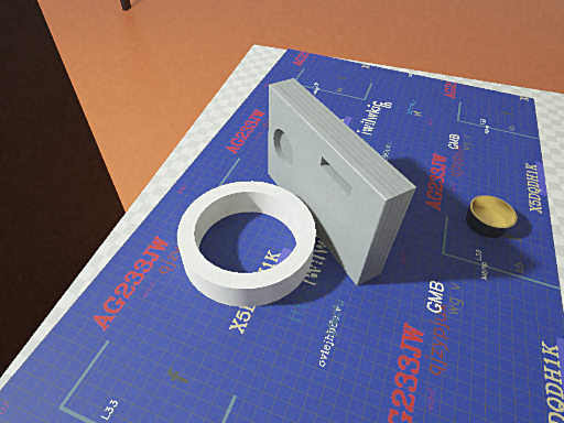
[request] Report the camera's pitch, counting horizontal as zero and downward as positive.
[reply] 48°.
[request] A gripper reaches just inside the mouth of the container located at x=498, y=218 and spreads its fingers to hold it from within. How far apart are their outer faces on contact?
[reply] 3 cm.
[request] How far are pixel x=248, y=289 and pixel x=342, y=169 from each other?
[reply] 10 cm.
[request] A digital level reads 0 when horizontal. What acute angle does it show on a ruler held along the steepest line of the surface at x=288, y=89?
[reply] 0°.
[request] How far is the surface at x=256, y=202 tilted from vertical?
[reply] 0°.
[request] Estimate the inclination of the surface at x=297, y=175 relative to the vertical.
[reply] 0°.
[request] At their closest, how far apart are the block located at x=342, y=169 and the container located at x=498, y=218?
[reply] 9 cm.
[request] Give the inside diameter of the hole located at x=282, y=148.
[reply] 3 cm.
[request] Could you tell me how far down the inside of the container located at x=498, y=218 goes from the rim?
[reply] 1 cm.
